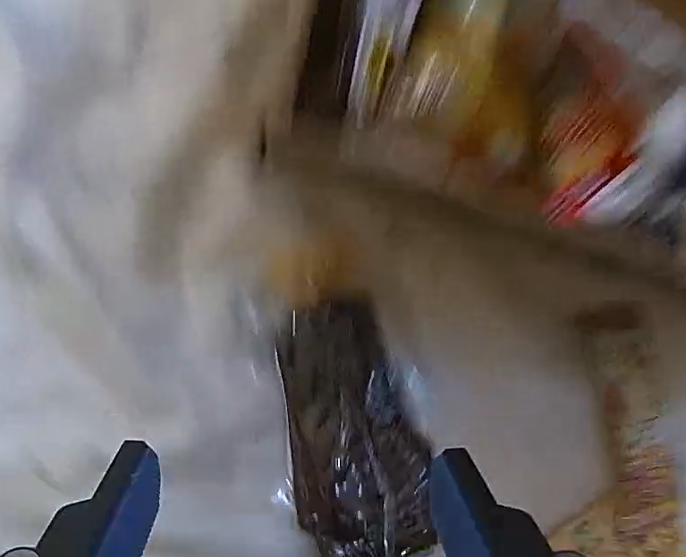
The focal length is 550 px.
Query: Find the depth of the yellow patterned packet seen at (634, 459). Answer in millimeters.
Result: 189 millimeters
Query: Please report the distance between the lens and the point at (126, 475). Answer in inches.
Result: 3.6 inches
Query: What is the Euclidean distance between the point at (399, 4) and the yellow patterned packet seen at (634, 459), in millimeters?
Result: 183 millimeters
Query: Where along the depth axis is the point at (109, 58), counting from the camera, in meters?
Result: 0.185 meters
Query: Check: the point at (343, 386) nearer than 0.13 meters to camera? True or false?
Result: False
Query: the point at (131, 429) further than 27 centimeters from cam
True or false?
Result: False
